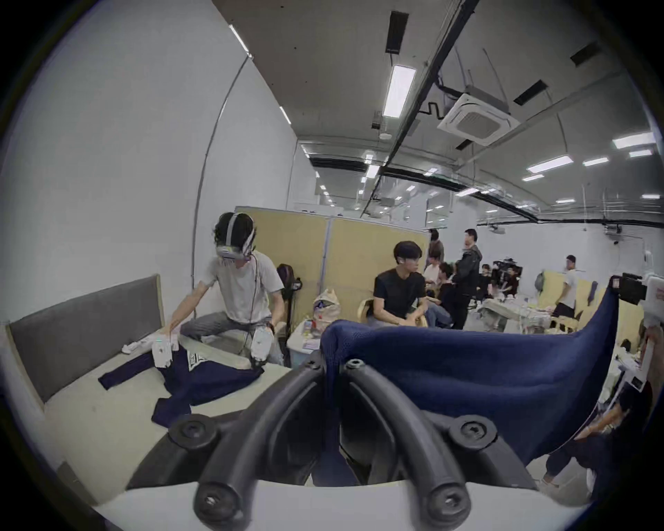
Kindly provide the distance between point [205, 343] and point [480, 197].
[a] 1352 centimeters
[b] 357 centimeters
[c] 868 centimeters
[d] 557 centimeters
c

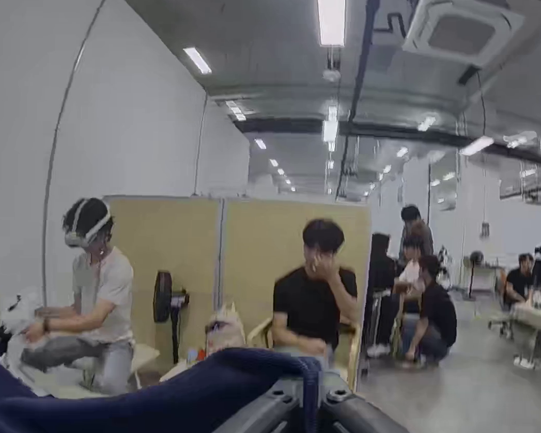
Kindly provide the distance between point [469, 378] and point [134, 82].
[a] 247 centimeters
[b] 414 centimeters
b

